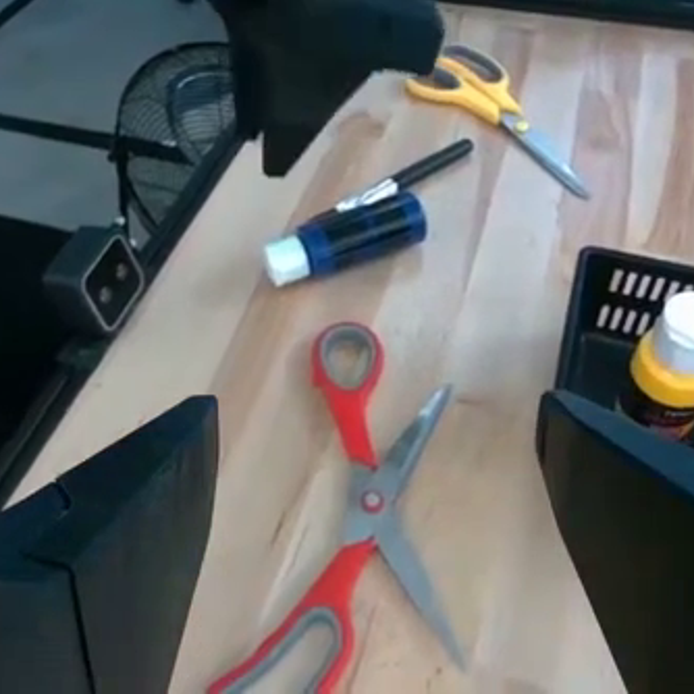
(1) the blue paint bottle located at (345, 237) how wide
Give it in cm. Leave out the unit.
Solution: 3.3
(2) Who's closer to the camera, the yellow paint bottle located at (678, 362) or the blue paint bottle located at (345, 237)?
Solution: yellow paint bottle
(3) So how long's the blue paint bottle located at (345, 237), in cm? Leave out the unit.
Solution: 9.8
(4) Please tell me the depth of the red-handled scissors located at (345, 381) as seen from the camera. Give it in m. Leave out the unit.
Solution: 0.365
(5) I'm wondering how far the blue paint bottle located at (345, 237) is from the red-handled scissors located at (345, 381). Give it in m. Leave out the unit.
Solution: 0.087
